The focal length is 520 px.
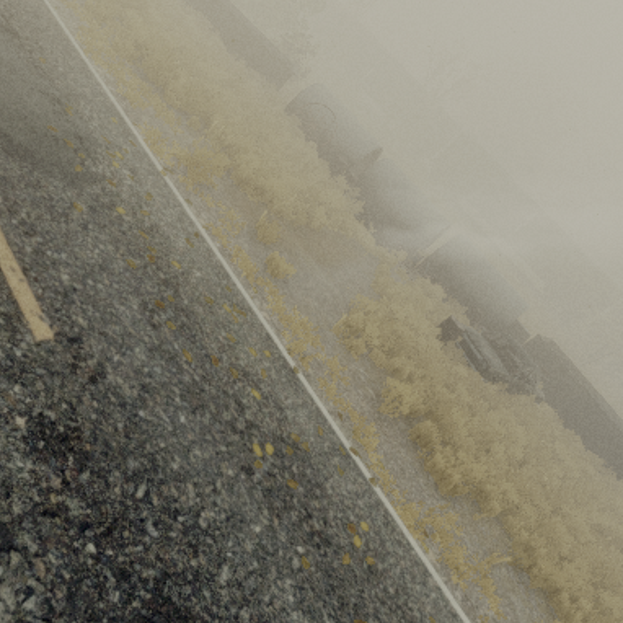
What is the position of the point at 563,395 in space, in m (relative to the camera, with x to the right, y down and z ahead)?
(9.22, 2.97, 19.64)

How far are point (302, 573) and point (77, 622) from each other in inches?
85.4

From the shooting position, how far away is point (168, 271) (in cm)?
658

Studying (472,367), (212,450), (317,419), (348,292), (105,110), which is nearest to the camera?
(212,450)

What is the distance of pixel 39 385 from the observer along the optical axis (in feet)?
13.6

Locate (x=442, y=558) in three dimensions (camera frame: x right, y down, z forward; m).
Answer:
(1.78, 3.29, 7.46)

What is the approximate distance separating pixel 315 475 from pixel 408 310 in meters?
8.14

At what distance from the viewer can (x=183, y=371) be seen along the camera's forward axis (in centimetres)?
554

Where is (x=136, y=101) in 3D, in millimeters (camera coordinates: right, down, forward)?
(-3378, -4064, 9659)

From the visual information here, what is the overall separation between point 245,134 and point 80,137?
295 inches

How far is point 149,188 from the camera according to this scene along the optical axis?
7688mm

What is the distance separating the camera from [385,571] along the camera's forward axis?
599 cm

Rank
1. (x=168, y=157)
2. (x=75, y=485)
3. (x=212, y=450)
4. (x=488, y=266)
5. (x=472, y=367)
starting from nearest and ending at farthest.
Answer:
(x=75, y=485) < (x=212, y=450) < (x=168, y=157) < (x=472, y=367) < (x=488, y=266)

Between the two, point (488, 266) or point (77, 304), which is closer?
point (77, 304)

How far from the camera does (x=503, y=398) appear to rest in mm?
13940

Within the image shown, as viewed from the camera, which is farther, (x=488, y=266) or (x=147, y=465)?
(x=488, y=266)

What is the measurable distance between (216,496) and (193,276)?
10.2ft

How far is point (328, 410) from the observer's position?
25.3ft

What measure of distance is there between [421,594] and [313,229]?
930 centimetres

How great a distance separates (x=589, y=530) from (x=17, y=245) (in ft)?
43.0

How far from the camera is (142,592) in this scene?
12.3ft
